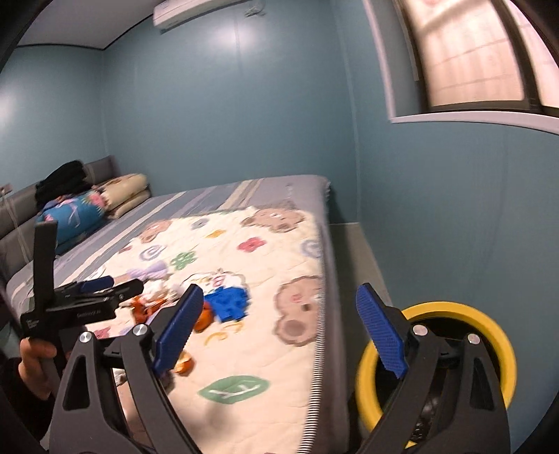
pixel (268, 379) vs pixel (220, 153), which is further away
Reply in plain English. Of pixel (268, 379) and pixel (220, 153), the one farther from the camera is pixel (220, 153).
What is the Euclidean distance between pixel (362, 238) and pixel (331, 405)? Reply in plain English. The actual distance between pixel (362, 238) and pixel (331, 405) is close to 1469 millimetres.
closer to camera: pixel (439, 239) or pixel (331, 405)? Reply in plain English. Of the two, pixel (439, 239) and pixel (331, 405), the one nearest the camera is pixel (331, 405).
In this picture, how far from the camera is pixel (237, 353)? Reply in plain English. The distance between the camera and pixel (237, 353) comes out to 303 millimetres.
Pixel (342, 248) from pixel (439, 239), distance? Reply in plain English. Pixel (439, 239) lies at a distance from pixel (342, 248) of about 1013 millimetres.
distance camera pixel (342, 248)
Reply in plain English. In this image, the depth of pixel (342, 248) is roughly 1503 millimetres.
